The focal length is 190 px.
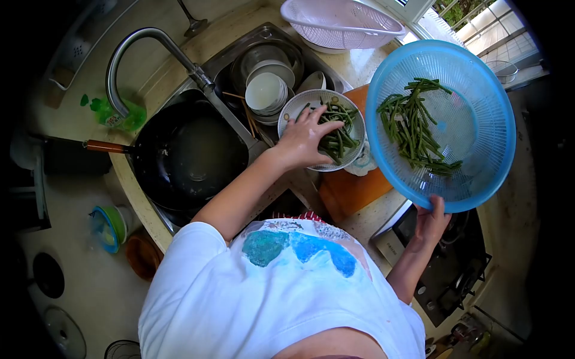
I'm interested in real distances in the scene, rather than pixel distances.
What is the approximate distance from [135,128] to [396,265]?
34.18 inches

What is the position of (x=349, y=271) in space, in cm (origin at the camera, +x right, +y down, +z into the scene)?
(8.3, 12.0, 23.0)

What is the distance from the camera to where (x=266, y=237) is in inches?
10.27

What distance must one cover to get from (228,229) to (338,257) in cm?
18.4

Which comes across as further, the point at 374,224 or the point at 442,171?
the point at 374,224

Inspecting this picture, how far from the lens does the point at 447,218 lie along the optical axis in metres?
0.236

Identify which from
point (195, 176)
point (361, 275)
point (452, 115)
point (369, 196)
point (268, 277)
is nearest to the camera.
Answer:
point (268, 277)

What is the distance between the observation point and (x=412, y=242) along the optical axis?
28.9cm

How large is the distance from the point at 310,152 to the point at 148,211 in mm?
527

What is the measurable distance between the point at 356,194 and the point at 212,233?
32.9cm

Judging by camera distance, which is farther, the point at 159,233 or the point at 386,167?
the point at 159,233

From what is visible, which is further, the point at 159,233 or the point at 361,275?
the point at 159,233

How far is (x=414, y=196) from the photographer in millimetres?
281

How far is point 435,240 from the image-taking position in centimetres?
24.2

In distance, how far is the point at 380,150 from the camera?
0.320 metres

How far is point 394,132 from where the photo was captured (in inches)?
13.17

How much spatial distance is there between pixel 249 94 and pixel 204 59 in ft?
0.759

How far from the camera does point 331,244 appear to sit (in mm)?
285

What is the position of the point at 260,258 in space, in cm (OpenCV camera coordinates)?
(-3.8, 9.5, 22.5)

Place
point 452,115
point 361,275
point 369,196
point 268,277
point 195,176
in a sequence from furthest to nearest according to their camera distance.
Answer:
point 195,176
point 369,196
point 452,115
point 361,275
point 268,277

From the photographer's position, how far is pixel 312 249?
266 millimetres

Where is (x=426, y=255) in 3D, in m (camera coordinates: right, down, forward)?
(0.250, 0.127, 0.252)

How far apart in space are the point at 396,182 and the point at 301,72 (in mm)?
466
